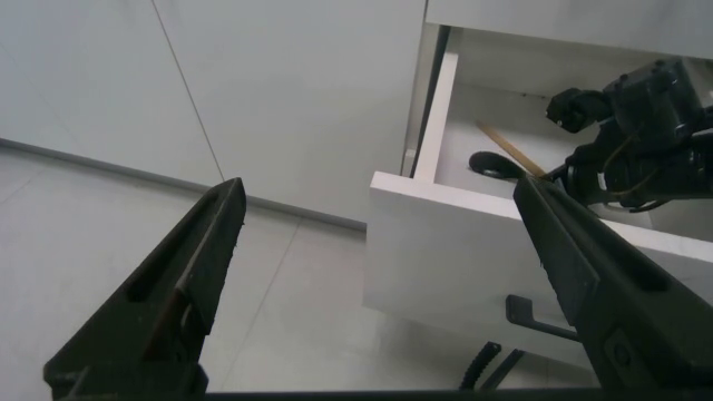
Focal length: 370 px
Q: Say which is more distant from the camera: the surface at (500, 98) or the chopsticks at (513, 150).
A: the surface at (500, 98)
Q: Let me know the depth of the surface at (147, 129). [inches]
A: 29.4 inches
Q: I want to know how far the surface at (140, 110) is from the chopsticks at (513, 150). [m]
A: 0.687 meters
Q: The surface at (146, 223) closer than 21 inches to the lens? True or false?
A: false
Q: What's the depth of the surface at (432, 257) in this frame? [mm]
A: 312 millimeters
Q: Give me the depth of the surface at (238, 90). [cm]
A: 61.1 centimeters
